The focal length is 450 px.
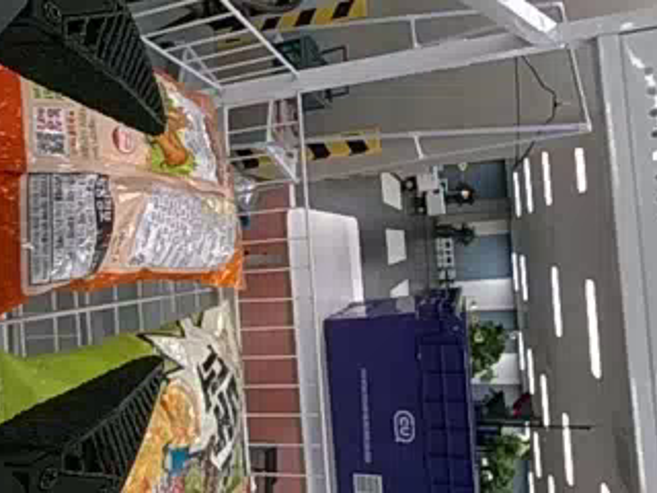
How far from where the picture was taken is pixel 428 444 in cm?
98.9

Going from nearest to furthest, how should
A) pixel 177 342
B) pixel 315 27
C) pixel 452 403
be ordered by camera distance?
pixel 177 342 → pixel 452 403 → pixel 315 27

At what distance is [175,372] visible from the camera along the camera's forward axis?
294 mm

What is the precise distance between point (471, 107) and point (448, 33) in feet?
1.097

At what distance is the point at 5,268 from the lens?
0.637ft

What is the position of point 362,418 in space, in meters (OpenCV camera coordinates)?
(0.080, 0.404, 1.044)

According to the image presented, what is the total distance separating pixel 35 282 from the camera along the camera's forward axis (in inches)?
7.94

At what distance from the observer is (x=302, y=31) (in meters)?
2.087

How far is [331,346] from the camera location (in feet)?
3.517

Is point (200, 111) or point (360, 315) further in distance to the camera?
point (360, 315)

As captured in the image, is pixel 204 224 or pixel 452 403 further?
pixel 452 403

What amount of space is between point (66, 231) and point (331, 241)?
39.68 inches

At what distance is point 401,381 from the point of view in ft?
3.304

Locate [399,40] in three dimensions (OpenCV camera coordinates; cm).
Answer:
(32.3, -94.1, 200.5)

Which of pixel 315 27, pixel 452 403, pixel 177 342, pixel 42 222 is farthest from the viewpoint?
pixel 315 27

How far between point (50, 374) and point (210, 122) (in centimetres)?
20.9

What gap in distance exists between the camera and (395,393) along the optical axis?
39.90 inches

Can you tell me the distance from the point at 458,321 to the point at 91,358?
2.668 ft

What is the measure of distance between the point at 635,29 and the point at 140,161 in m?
0.362

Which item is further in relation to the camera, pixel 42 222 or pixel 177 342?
pixel 177 342

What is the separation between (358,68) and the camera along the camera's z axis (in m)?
0.386

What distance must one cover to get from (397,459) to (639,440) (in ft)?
2.563

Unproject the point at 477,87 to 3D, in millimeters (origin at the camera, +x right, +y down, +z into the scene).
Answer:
(648, -693, 1907)
